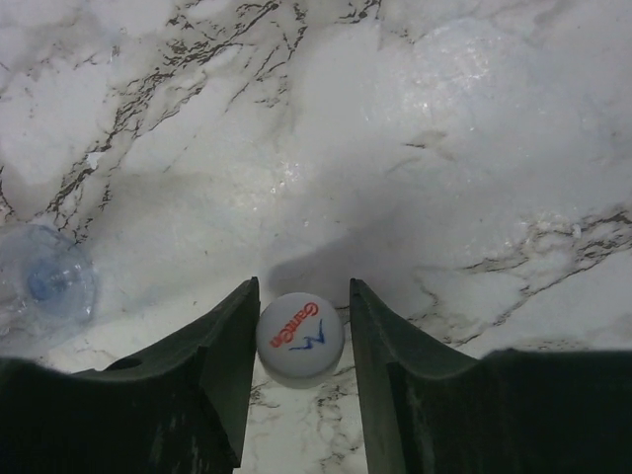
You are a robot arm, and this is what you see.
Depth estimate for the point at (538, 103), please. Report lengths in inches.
Around 5.0 inches
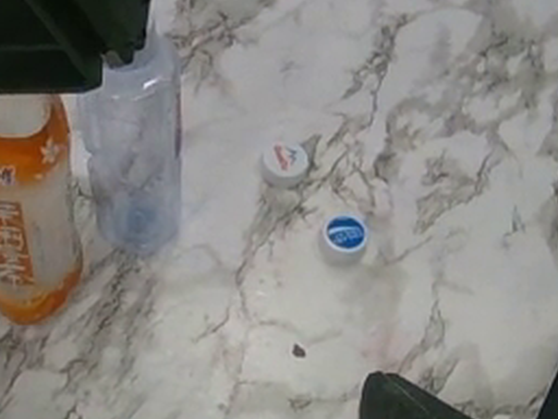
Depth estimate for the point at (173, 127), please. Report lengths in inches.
Around 18.6 inches
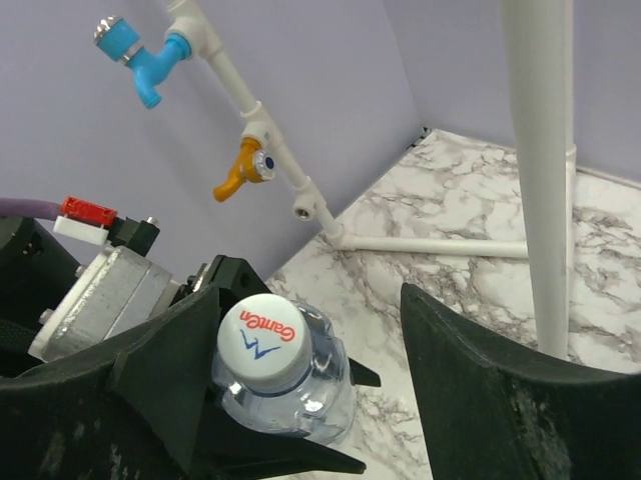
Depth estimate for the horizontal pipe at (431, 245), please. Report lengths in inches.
Around 25.7 inches
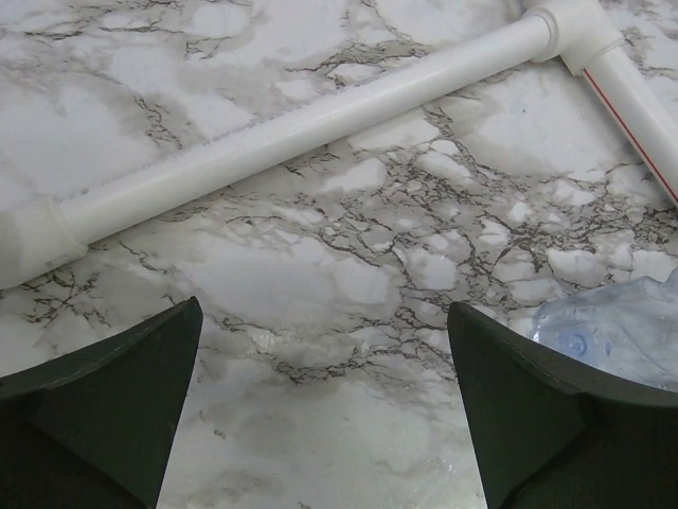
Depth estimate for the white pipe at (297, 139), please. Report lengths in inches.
Around 8.9 inches
